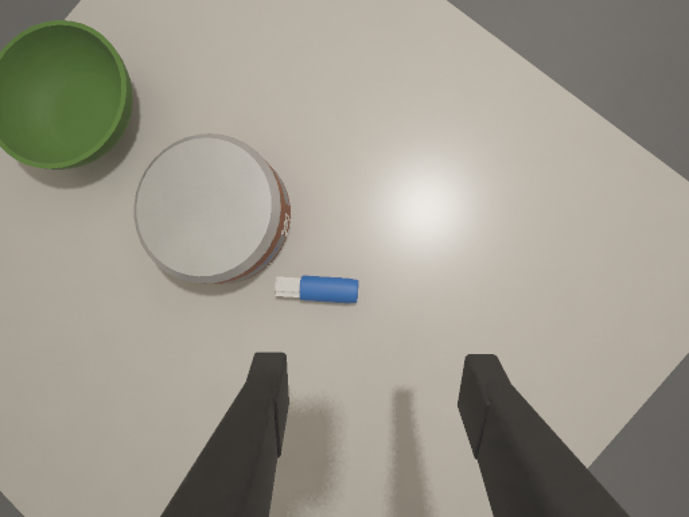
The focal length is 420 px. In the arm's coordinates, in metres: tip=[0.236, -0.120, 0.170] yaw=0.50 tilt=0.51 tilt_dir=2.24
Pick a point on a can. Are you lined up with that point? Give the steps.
Can: at (211, 210)
Going straight down, the gripper lands at: (377, 331)
Offset right in the picture ≈ -0.091 m
Offset up in the picture ≈ 0.068 m
Picture right, in the arm's axes = (cos(yaw), sin(yaw)) = (cos(0.50), sin(0.50)) = (0.878, 0.479)
Picture up, in the arm's axes = (-sin(yaw), cos(yaw)) = (-0.479, 0.878)
Move = offset right × picture right + offset up × picture up = -0.091 × (0.878, 0.479) + 0.068 × (-0.479, 0.878) = (-0.112, 0.016) m
Target = tip + move = (0.236, -0.120) + (-0.112, 0.016) = (0.124, -0.104) m
Length of the move = √((-0.112)² + 0.016²) = 0.113 m
Lined up (within 0.02 m)? 0.113 ≥ 0.02, so no
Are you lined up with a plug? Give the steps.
Plug: at (318, 288)
Going straight down, the gripper lands at: (377, 331)
Offset right in the picture ≈ -0.035 m
Offset up in the picture ≈ 0.026 m
Picture right, in the arm's axes = (cos(yaw), sin(yaw)) = (cos(0.50), sin(0.50)) = (0.878, 0.479)
Picture up, in the arm's axes = (-sin(yaw), cos(yaw)) = (-0.479, 0.878)
Move = offset right × picture right + offset up × picture up = -0.035 × (0.878, 0.479) + 0.026 × (-0.479, 0.878) = (-0.043, 0.006) m
Target = tip + move = (0.236, -0.120) + (-0.043, 0.006) = (0.193, -0.114) m
Length of the move = √((-0.043)² + 0.006²) = 0.043 m
Lined up (within 0.02 m)? 0.043 ≥ 0.02, so no
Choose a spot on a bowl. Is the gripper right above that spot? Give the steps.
Bowl: at (62, 96)
Going straight down, the gripper lands at: (377, 331)
Offset right in the picture ≈ -0.208 m
Offset up in the picture ≈ 0.150 m
Picture right, in the arm's axes = (cos(yaw), sin(yaw)) = (cos(0.50), sin(0.50)) = (0.878, 0.479)
Picture up, in the arm's axes = (-sin(yaw), cos(yaw)) = (-0.479, 0.878)
Move = offset right × picture right + offset up × picture up = -0.208 × (0.878, 0.479) + 0.150 × (-0.479, 0.878) = (-0.254, 0.032) m
Target = tip + move = (0.236, -0.120) + (-0.254, 0.032) = (-0.018, -0.088) m
Length of the move = √((-0.254)² + 0.032²) = 0.256 m
Lined up (within 0.02 m)? 0.256 ≥ 0.02, so no
